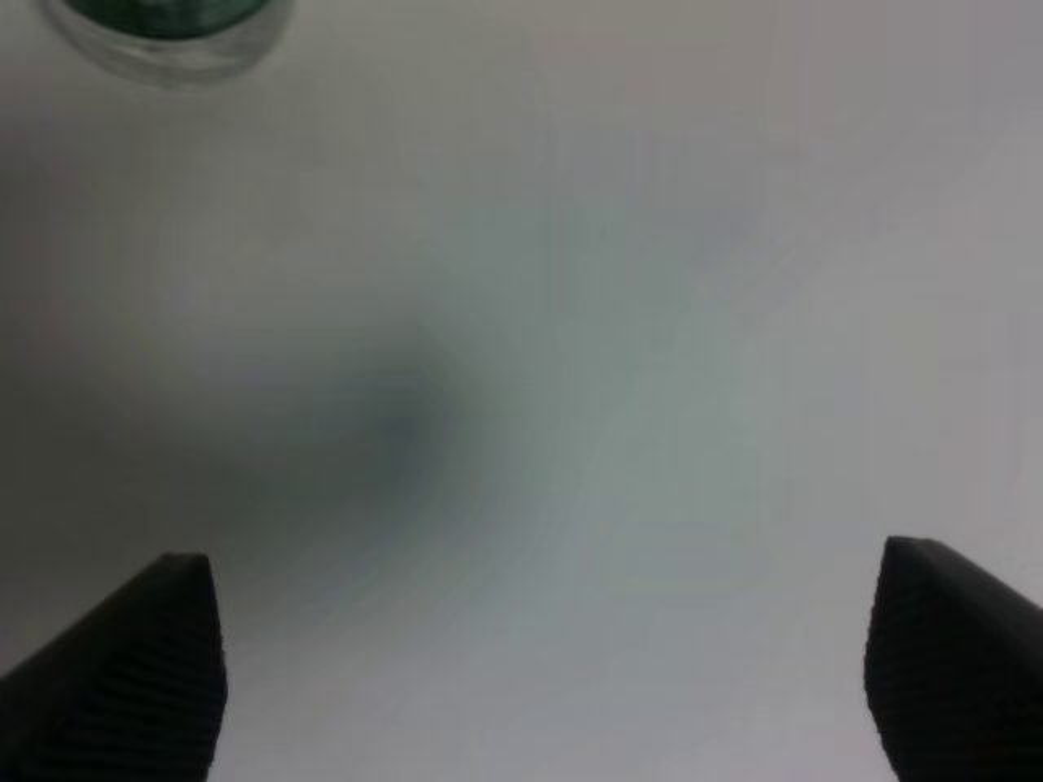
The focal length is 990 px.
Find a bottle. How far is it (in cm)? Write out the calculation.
Location: (186, 48)
Endpoints: (74, 44), (272, 44)
Size in pixels = 272 - 74 = 198 px
Real size ≈ 4.3 cm
Distance from the camera = focal length * real size / size in pixels = 990 * 4.3 / 198 = 21.5 cm
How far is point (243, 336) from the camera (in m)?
0.212
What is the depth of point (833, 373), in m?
0.239
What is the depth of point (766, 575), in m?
0.219
